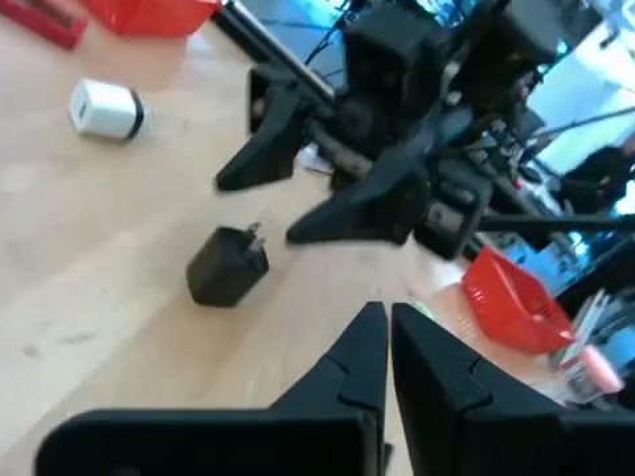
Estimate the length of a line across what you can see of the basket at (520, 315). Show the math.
Physical span ≈ 16.4 cm
Edges: (466, 274), (564, 346)
Apparent span = √((564 - 466)² + (346 - 274)²) = 122 px
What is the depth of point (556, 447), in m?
0.037
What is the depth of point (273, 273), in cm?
31.6
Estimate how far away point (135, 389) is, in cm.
19.4
